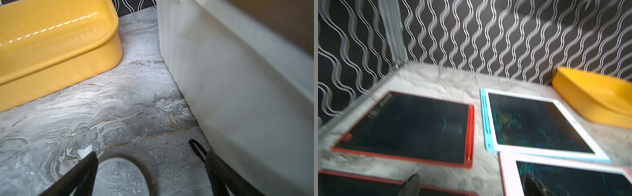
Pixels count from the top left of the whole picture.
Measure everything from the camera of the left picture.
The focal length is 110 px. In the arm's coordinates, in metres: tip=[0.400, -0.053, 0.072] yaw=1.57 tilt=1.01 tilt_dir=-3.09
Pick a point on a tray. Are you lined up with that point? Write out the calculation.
Tray: at (51, 43)
Spot straight below the gripper: (157, 161)
Offset right in the picture ≈ -0.259 m
Offset up in the picture ≈ 0.240 m
Picture right, in the arm's axes = (cos(yaw), sin(yaw)) = (cos(1.57), sin(1.57)) = (0.001, 1.000)
Picture up, in the arm's axes = (-sin(yaw), cos(yaw)) = (-1.000, 0.001)
Move = offset right · picture right + offset up · picture up = -0.259 · (0.001, 1.000) + 0.240 · (-1.000, 0.001) = (-0.240, -0.259) m
Target = tip + move = (0.400, -0.053) + (-0.240, -0.259) = (0.160, -0.312) m
Distance to move = √((-0.240)² + (-0.259)²) = 0.353 m
Lined up (within 0.02 m)? 0.353 ≥ 0.02, so no
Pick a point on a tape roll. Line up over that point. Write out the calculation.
Tape roll: at (122, 176)
Spot straight below the gripper: (157, 161)
Offset right in the picture ≈ -0.045 m
Offset up in the picture ≈ -0.015 m
Picture right, in the arm's axes = (cos(yaw), sin(yaw)) = (cos(1.57), sin(1.57)) = (0.001, 1.000)
Picture up, in the arm's axes = (-sin(yaw), cos(yaw)) = (-1.000, 0.001)
Move = offset right · picture right + offset up · picture up = -0.045 · (0.001, 1.000) + (-0.015) · (-1.000, 0.001) = (0.015, -0.045) m
Target = tip + move = (0.400, -0.053) + (0.015, -0.045) = (0.415, -0.098) m
Distance to move = √(0.015² + (-0.045)²) = 0.047 m
Already lined up (within 0.02 m)? 0.047 ≥ 0.02, so no
